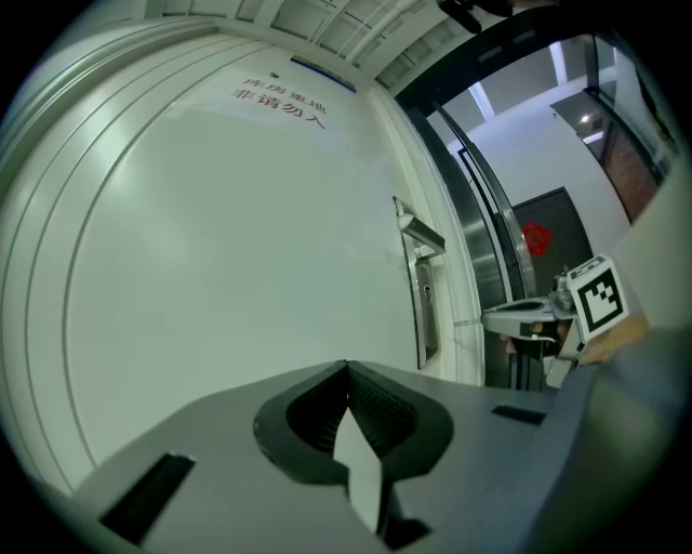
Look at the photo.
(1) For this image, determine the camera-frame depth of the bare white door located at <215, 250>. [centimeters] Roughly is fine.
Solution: 12 cm
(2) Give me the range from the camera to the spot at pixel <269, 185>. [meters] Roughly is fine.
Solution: 0.17 m
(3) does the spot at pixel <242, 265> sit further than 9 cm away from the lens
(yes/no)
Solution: yes
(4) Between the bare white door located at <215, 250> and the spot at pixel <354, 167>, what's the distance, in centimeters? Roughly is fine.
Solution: 27 cm
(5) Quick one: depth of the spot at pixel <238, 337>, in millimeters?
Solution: 118 mm
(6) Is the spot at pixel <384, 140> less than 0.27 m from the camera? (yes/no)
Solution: no
